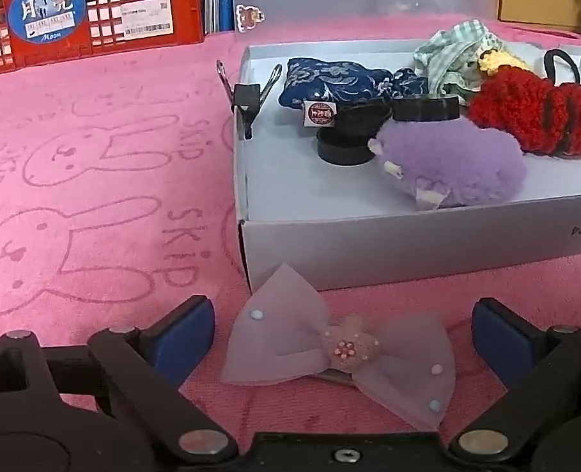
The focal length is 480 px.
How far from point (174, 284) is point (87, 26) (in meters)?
0.437

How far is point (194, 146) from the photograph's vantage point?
0.285 meters

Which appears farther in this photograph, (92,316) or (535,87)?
(535,87)

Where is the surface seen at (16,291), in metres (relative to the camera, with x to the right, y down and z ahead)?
(-0.122, 0.027, 0.187)

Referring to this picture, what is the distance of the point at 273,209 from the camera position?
21.8 centimetres

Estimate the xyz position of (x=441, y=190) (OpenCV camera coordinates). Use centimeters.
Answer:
(6.5, -1.9, 19.9)

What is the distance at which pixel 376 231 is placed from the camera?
16.4 centimetres

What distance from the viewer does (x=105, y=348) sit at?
0.090 m

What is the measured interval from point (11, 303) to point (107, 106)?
0.221 m

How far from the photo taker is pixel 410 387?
13.8 cm

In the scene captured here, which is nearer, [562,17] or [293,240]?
[293,240]

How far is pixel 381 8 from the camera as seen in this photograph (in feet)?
1.686

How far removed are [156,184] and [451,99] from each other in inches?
6.42

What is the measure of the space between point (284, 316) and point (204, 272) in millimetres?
55

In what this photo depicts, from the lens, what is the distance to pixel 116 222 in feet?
0.737

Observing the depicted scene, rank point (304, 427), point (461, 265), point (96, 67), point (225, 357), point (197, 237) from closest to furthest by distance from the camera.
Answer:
point (304, 427) < point (225, 357) < point (461, 265) < point (197, 237) < point (96, 67)

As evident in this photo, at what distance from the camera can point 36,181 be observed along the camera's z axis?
0.863 ft

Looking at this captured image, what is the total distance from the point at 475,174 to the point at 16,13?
548 millimetres

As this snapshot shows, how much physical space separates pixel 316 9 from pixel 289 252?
427mm

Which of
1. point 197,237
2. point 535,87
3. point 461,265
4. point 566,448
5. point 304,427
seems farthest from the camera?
point 535,87

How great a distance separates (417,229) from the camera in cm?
16.6

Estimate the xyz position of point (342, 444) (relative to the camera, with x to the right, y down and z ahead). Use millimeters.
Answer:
(7, 30, 64)

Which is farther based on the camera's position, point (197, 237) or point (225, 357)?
point (197, 237)
